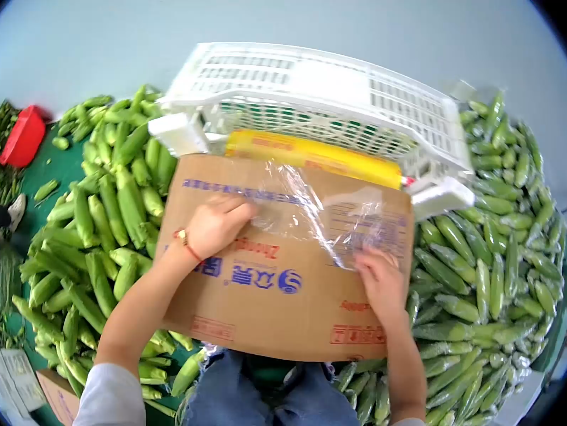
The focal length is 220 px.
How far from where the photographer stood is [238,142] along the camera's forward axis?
1.501 ft

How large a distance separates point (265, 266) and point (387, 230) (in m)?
0.236

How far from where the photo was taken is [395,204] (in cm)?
40.0

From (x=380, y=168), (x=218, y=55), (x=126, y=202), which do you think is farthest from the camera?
(x=126, y=202)

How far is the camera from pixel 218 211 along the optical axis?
30.5cm

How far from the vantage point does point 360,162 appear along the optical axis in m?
0.464

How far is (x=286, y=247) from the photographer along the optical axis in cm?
36.1

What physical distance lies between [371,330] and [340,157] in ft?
1.191

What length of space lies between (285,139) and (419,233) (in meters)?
0.546

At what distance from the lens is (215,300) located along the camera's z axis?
1.064 feet

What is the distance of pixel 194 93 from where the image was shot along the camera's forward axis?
0.907 feet

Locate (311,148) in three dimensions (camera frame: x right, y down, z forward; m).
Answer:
(0.063, -0.144, 0.477)

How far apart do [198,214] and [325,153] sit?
0.990ft

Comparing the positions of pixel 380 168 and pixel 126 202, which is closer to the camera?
pixel 380 168

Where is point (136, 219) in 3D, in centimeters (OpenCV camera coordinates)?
(-41.2, 1.8, 51.4)

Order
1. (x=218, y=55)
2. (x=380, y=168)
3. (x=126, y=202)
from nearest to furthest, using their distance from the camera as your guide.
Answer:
(x=218, y=55) < (x=380, y=168) < (x=126, y=202)

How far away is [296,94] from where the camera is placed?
0.897 ft

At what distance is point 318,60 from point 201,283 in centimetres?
42.6

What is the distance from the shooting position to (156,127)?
0.956 ft

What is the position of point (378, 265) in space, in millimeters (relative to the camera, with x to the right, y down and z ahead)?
(154, 84, 321)

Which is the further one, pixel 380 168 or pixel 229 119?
pixel 229 119

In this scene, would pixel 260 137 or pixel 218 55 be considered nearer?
pixel 218 55

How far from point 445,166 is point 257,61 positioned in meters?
0.385
